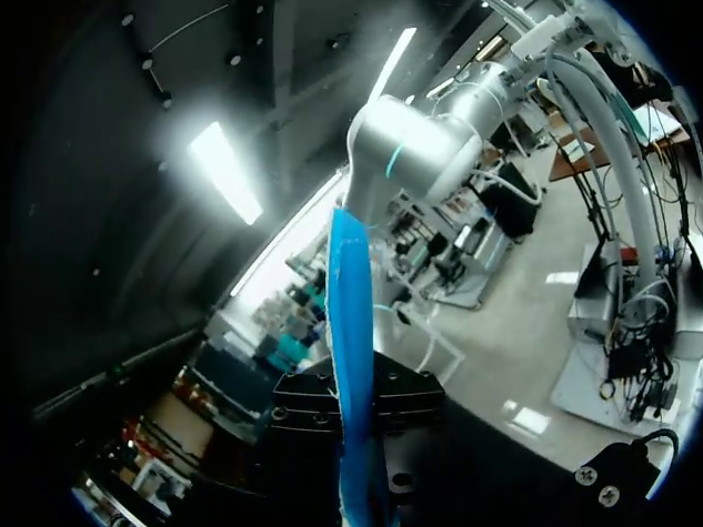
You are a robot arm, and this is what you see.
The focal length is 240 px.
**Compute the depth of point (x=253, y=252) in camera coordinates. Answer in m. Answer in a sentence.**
From where the picture was taken, point (x=253, y=252) is about 5.185 meters away.

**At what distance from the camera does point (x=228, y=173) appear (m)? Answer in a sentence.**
In camera coordinates, point (x=228, y=173) has a depth of 1.916 meters.

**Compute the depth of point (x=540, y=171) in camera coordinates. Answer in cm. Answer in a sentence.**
In camera coordinates, point (x=540, y=171) has a depth of 199.6 centimeters.

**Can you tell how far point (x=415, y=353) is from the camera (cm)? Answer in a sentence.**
Seen from the camera, point (x=415, y=353) lies at a depth of 193.6 centimeters.

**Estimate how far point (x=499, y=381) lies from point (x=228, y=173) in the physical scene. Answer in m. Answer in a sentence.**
The distance of point (x=228, y=173) from point (x=499, y=381) is about 2.697 meters.

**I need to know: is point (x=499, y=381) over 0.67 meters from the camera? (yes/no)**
Yes.

